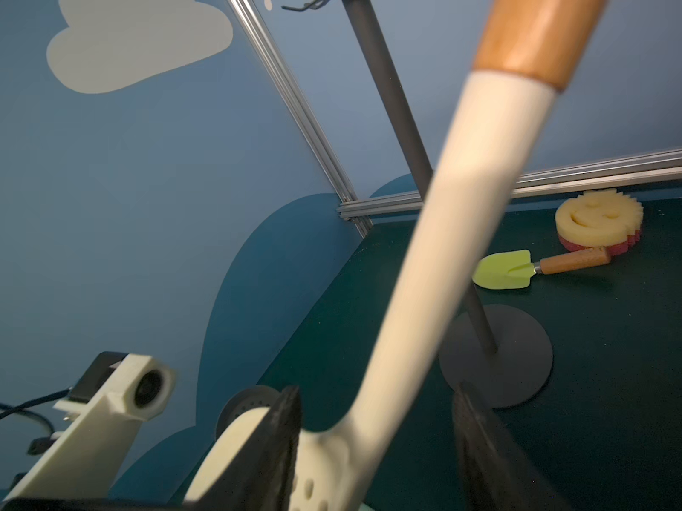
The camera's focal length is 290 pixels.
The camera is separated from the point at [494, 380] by 34 cm.
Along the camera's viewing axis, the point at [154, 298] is 51 cm out.
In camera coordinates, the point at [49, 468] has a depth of 15 cm.
